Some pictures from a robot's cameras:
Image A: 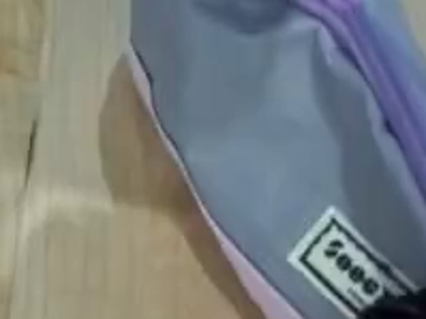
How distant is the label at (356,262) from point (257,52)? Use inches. approx. 2.4 inches
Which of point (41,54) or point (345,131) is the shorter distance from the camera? point (345,131)
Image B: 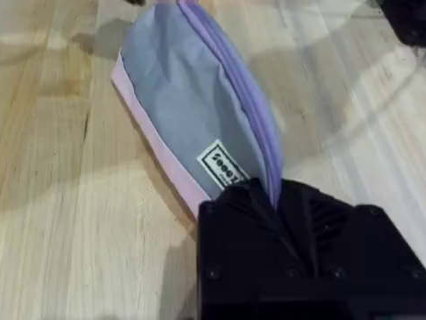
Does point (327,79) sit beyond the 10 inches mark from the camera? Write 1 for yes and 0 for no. 1
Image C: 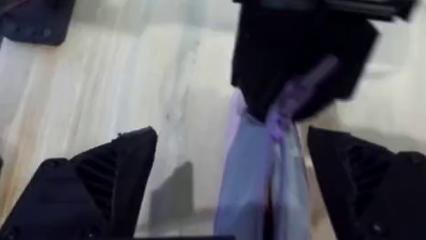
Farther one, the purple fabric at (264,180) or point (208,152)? point (208,152)
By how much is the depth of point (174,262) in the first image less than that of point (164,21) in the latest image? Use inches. 3.8 inches
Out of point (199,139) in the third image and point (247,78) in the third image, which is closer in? point (247,78) in the third image
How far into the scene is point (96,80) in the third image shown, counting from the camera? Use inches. approx. 14.3 inches
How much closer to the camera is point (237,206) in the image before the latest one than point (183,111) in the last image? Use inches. 7.0 inches
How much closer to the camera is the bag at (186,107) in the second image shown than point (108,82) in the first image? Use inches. 4.3 inches
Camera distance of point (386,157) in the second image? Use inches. approx. 13.0 inches
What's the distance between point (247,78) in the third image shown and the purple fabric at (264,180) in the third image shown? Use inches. approx. 2.9 inches
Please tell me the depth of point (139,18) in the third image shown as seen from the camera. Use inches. approx. 14.7 inches
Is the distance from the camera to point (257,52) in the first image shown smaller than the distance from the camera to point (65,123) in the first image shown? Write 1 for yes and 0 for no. 1
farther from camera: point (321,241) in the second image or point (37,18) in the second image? point (37,18) in the second image
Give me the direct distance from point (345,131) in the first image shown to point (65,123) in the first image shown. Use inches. approx. 5.5 inches
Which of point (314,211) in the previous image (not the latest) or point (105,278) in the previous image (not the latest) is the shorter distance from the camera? point (314,211) in the previous image (not the latest)
